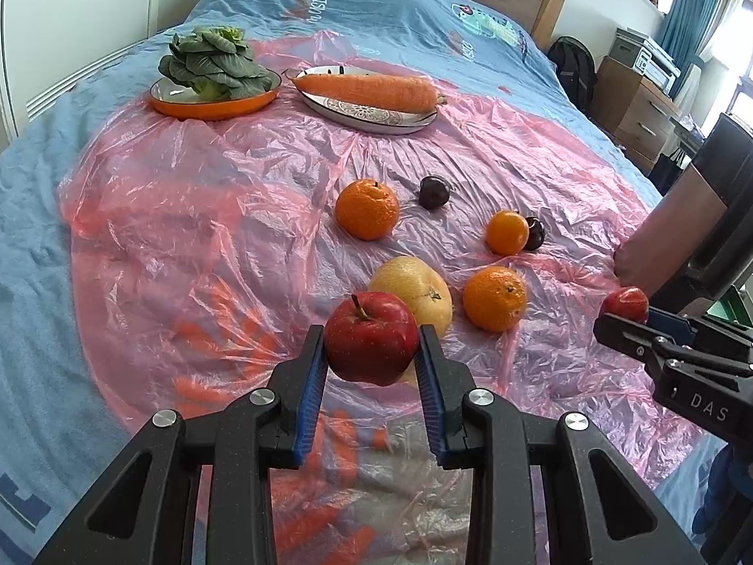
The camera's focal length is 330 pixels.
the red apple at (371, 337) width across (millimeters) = 31
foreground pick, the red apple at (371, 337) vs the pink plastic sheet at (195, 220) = red apple
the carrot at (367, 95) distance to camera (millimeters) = 365
